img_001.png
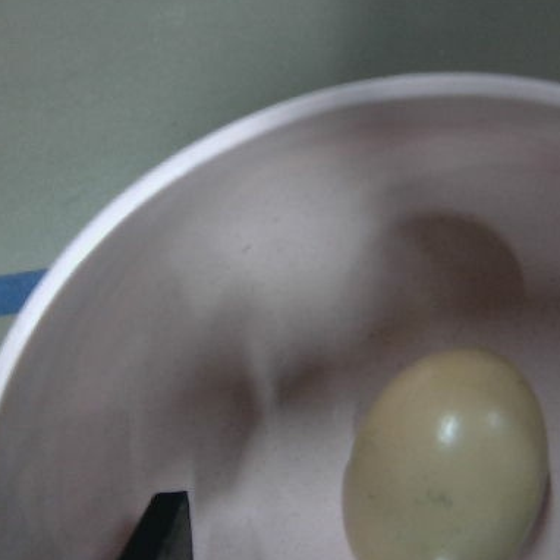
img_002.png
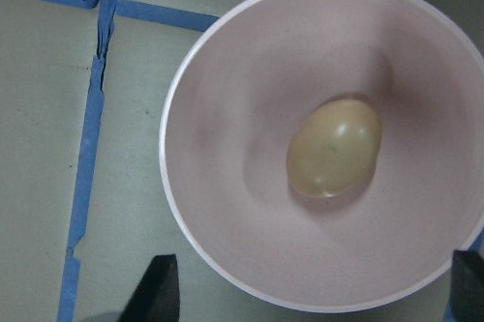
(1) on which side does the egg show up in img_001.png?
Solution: right
